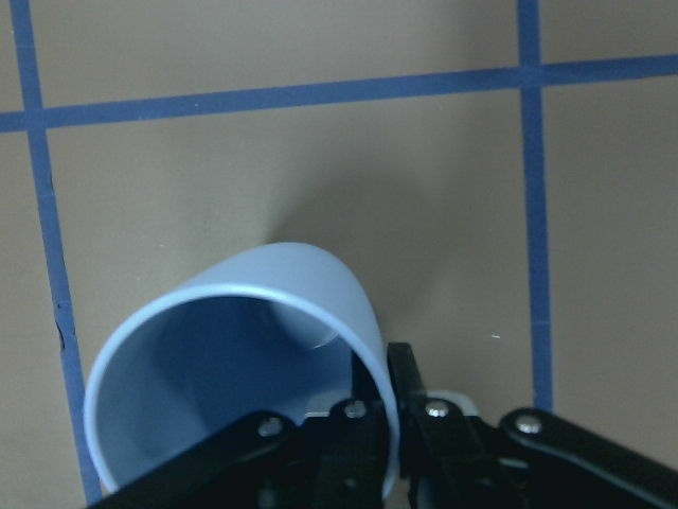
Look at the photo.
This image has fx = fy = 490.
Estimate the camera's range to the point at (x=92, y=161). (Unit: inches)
9 in
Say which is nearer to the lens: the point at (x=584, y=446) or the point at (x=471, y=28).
the point at (x=584, y=446)
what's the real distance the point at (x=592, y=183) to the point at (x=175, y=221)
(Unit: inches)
8 in
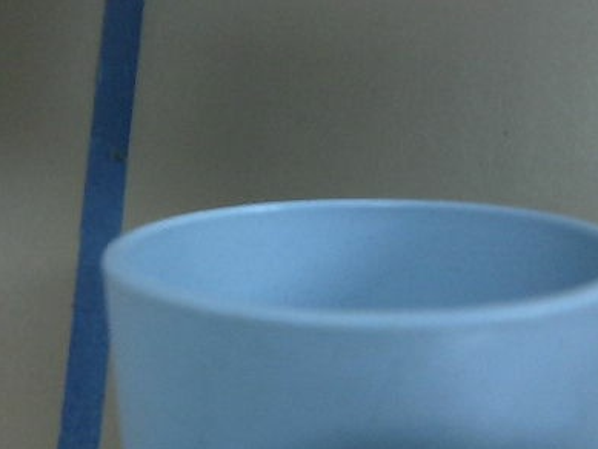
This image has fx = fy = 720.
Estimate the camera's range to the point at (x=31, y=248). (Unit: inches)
7 in
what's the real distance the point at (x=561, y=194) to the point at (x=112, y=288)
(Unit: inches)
5 in
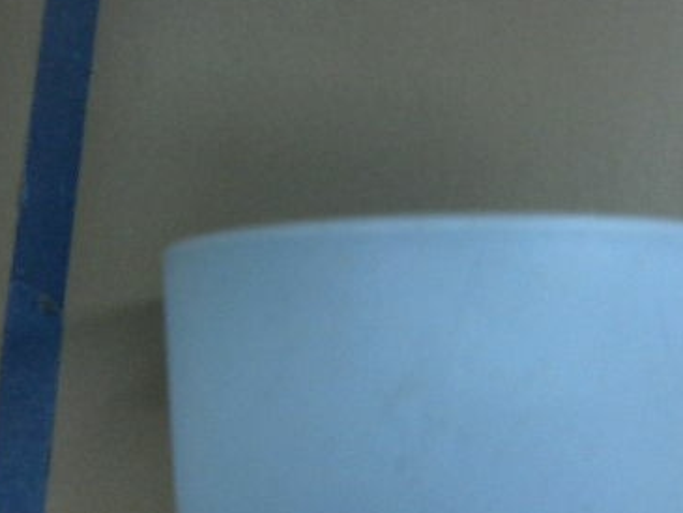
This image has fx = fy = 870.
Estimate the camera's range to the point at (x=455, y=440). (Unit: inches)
4 in
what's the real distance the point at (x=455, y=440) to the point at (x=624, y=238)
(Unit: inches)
3 in
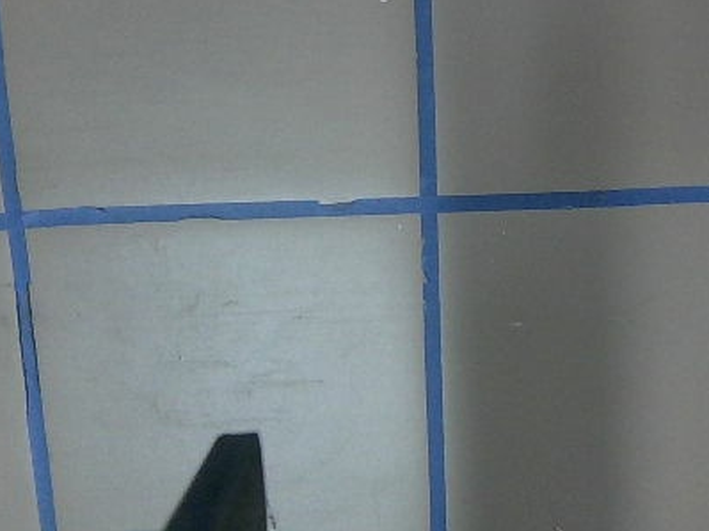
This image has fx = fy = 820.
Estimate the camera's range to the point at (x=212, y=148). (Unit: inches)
19 in
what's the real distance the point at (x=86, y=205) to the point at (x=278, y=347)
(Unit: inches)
5 in
